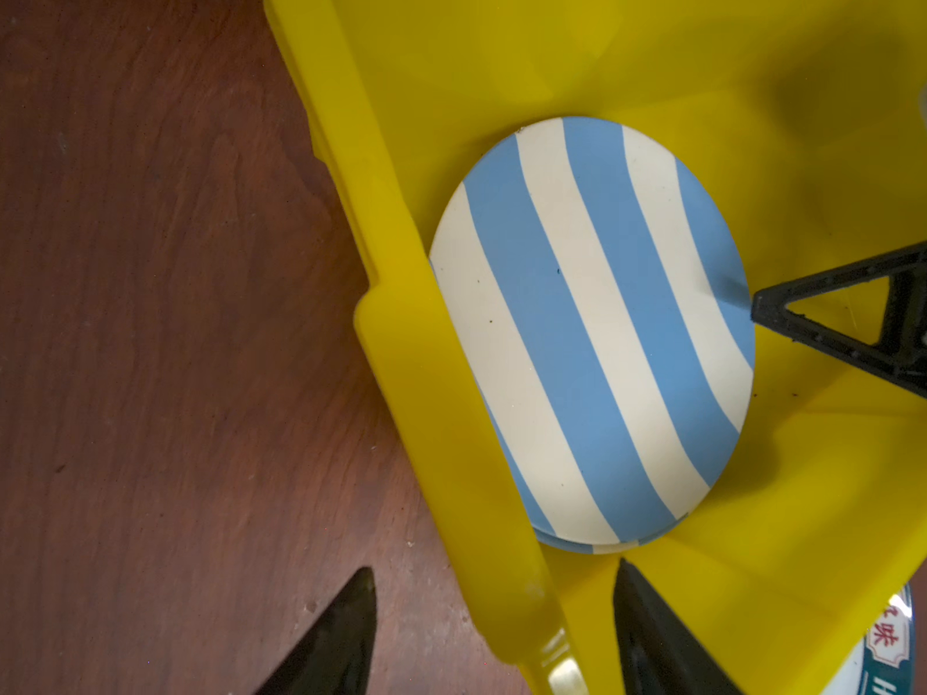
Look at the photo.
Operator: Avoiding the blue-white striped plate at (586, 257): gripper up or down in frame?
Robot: Down.
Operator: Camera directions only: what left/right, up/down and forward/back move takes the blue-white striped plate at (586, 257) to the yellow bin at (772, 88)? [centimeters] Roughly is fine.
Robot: Right: 16 centimeters, up: 14 centimeters, forward: 9 centimeters.
